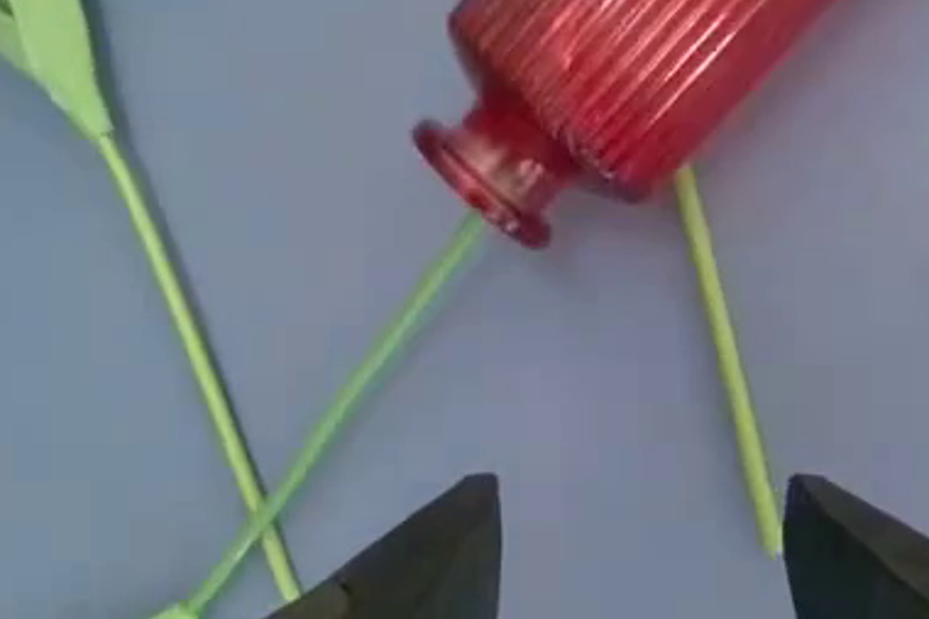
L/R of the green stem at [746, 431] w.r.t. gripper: right
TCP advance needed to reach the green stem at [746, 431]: 63mm
